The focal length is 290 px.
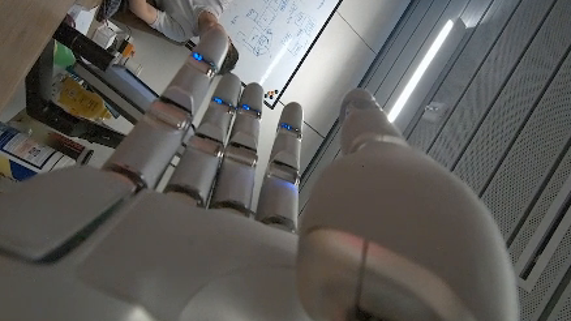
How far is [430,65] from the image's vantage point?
1922 millimetres

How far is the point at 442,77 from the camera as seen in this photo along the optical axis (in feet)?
6.30

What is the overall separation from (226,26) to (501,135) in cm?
172.1

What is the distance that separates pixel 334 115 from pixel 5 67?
7.875 feet

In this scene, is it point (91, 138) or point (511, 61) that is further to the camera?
point (511, 61)

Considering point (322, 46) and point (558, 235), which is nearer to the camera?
point (558, 235)

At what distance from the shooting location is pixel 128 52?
5.687 ft

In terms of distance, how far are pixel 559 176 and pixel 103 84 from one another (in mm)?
1640

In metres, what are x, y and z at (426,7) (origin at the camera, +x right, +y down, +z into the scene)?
(1.210, -1.212, 2.396)

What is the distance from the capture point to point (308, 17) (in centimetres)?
208.4

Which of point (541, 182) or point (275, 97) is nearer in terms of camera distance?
point (541, 182)

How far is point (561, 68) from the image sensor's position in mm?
1361

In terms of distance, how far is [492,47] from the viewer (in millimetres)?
1721

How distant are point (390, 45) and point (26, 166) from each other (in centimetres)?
263.2

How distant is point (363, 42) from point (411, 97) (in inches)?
33.40

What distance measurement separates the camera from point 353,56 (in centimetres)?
254.4

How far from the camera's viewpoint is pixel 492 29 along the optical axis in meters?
1.78

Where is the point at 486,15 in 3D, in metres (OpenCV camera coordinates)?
(1.334, -0.891, 1.858)

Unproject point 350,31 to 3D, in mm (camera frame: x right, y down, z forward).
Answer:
(566, -1041, 2465)

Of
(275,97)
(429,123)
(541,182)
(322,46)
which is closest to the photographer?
(541,182)

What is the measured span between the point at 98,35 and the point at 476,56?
6.690 ft

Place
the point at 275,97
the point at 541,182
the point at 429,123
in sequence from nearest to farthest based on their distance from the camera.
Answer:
1. the point at 541,182
2. the point at 429,123
3. the point at 275,97

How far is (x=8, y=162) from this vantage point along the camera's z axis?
706mm
